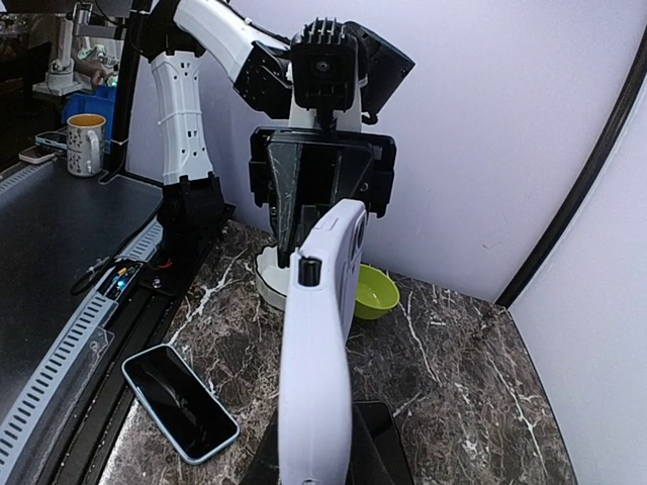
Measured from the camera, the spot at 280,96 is 29.5 cm away.
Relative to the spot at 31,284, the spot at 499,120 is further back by 22.0 cm.
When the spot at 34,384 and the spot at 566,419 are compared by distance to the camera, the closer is the spot at 34,384.
